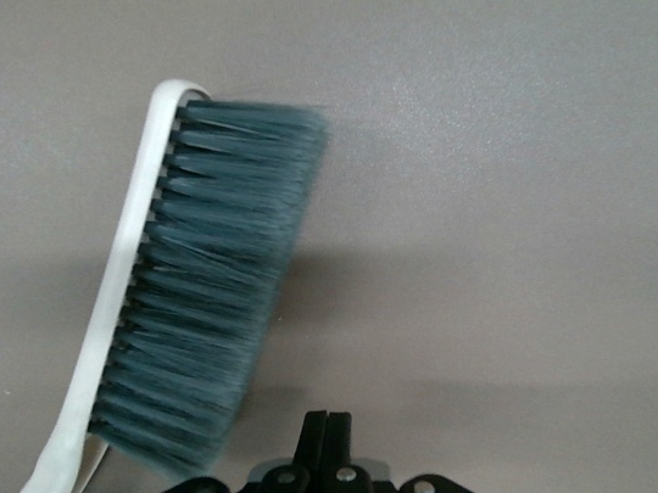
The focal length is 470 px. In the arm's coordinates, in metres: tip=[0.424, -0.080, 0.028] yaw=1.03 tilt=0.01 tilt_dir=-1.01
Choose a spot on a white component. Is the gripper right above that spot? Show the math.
White component: pixel (65, 469)
Where the gripper would land: (333, 395)
Error right in the picture ≈ -0.102 m
Error up in the picture ≈ -0.017 m
Picture right, in the arm's axes = (cos(yaw), sin(yaw)) = (cos(1.03), sin(1.03)) = (0.515, 0.857)
Picture up, in the arm's axes = (-sin(yaw), cos(yaw)) = (-0.857, 0.515)
Move = error right × picture right + error up × picture up = -0.102 × (0.515, 0.857) + (-0.017) × (-0.857, 0.515) = (-0.038, -0.096) m
Goal = tip + move = (0.424, -0.080) + (-0.038, -0.096) = (0.386, -0.176) m
Distance to move = √((-0.038)² + (-0.096)²) = 0.103 m
Lined up (within 0.02 m)? 0.103 ≥ 0.02, so no
